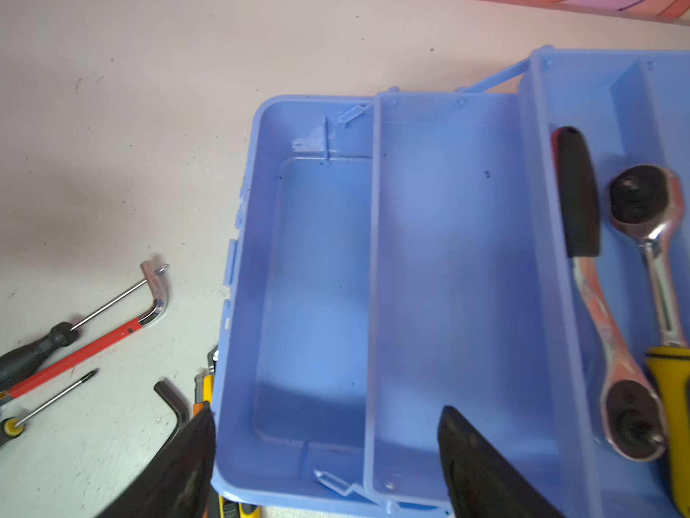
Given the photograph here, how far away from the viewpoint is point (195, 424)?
3.17 inches

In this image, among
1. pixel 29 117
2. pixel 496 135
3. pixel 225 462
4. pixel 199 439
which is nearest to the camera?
pixel 199 439

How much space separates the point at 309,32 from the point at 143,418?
0.42m

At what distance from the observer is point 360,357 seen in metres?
0.25

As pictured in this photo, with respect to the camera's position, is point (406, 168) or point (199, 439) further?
point (406, 168)

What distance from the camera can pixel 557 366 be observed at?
5.60 inches

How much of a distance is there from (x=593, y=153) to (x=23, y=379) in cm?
46.5

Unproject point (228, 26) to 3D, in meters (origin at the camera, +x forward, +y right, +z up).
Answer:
(0.348, -0.146, 0.270)

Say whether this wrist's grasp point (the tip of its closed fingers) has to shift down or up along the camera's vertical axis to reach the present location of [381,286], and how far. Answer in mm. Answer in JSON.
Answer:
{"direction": "up", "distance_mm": 34}

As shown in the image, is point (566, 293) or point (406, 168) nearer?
point (566, 293)

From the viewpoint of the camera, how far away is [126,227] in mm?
283

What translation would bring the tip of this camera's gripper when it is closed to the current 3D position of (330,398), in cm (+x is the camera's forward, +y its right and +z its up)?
(15.0, -0.5, -6.0)

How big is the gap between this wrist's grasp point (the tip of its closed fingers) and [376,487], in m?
0.08

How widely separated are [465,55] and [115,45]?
0.42 m

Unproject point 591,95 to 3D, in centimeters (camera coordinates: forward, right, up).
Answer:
(19.0, 15.0, 9.4)

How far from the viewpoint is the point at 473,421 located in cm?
17.3

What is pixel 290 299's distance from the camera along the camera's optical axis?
10.36 inches

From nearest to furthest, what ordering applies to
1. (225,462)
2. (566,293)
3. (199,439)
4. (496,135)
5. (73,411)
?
(199,439)
(566,293)
(225,462)
(496,135)
(73,411)

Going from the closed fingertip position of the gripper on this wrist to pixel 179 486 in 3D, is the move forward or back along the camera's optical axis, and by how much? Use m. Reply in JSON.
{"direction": "back", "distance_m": 0.025}

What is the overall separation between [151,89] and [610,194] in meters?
0.43

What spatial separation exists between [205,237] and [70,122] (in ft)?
0.74

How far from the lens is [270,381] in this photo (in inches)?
9.68

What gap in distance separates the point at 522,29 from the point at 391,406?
40.6 cm

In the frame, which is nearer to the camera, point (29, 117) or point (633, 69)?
point (633, 69)

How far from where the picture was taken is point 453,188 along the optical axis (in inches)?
8.29

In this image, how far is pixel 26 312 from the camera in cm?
26.1

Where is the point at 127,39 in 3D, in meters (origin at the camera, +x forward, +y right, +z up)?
(0.344, -0.277, 0.261)
